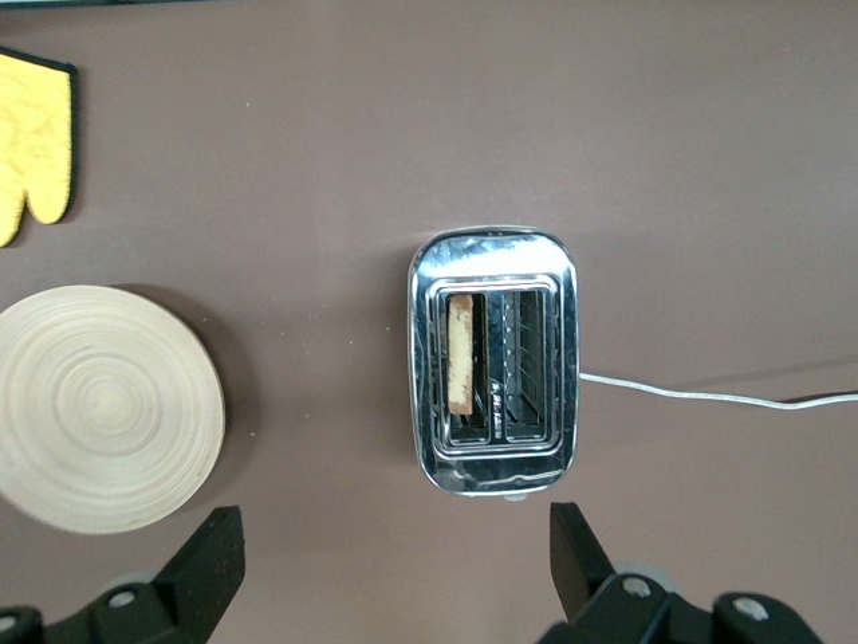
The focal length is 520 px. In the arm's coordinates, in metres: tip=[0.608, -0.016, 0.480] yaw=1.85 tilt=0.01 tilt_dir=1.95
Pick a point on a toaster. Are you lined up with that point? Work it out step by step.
Toaster: at (492, 361)
Going straight down, the gripper lands at: (413, 350)
Gap right in the picture ≈ 0.073 m
Gap up in the picture ≈ -0.011 m
Picture right, in the arm's axes = (cos(yaw), sin(yaw)) = (cos(1.85), sin(1.85)) = (-0.276, 0.961)
Picture up, in the arm's axes = (-sin(yaw), cos(yaw)) = (-0.961, -0.276)
Move = gap right · picture right + gap up · picture up = 0.073 · (-0.276, 0.961) + (-0.011) · (-0.961, -0.276) = (-0.010, 0.073) m
Goal = tip + move = (0.608, -0.016) + (-0.010, 0.073) = (0.598, 0.057) m
Length of the move = √((-0.010)² + 0.073²) = 0.074 m
Lined up (within 0.02 m)? 0.074 ≥ 0.02, so no
